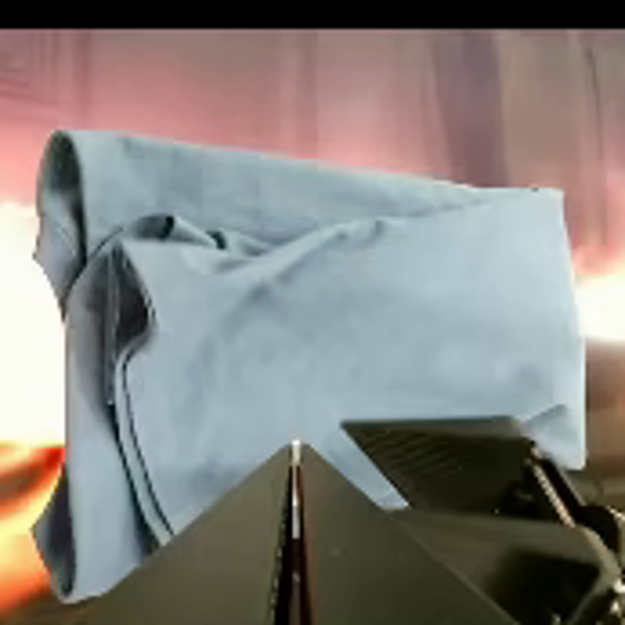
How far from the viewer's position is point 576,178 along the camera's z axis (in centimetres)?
58.7

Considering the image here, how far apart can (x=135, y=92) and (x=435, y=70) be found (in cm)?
19.5

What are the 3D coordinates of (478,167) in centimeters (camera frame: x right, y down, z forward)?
(10.4, -9.1, 55.1)

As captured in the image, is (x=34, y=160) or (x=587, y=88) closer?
(x=34, y=160)

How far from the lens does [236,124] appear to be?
0.478 meters

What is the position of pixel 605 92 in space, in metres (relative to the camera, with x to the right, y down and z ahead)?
(0.200, -0.151, 0.605)

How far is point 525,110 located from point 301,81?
0.161 metres

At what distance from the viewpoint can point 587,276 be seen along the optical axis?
585 millimetres

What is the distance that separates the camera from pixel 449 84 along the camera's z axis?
1.798 feet

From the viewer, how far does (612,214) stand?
60.1 cm

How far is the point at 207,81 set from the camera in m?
0.473

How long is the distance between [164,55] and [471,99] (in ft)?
0.659

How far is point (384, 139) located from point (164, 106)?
0.136m

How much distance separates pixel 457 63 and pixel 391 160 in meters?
0.084

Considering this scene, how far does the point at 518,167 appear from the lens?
566 millimetres

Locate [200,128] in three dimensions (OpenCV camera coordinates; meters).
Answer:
(-0.060, -0.098, 0.467)

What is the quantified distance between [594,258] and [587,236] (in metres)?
0.016

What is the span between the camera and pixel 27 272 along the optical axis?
0.406 meters

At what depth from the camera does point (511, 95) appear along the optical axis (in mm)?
569
